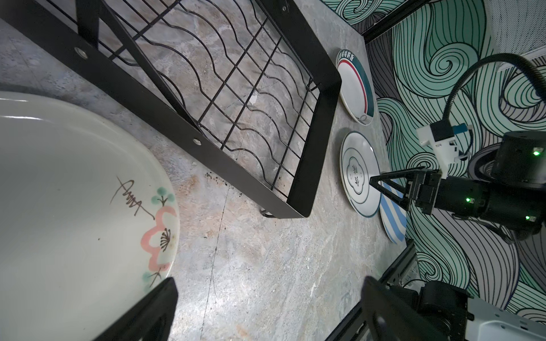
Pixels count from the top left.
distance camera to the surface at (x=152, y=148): 20.6 centimetres
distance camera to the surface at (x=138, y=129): 20.1 centimetres
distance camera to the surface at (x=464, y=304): 37.0 centimetres
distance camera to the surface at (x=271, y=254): 28.5 centimetres
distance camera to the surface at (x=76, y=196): 16.1 centimetres
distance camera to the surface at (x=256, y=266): 26.6 centimetres
